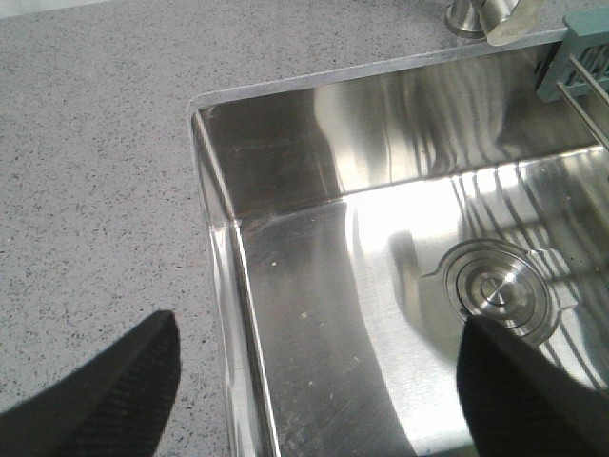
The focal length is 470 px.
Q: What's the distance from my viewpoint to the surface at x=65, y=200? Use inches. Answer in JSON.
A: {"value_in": 14.6}
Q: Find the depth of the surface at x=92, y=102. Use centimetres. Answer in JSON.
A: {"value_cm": 42.9}
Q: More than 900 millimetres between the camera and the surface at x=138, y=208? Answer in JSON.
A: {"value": false}
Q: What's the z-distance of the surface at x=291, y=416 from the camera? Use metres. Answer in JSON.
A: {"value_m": 0.470}
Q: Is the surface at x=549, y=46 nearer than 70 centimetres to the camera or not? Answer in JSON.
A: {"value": true}
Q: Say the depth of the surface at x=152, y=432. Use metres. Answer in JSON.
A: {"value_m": 0.101}
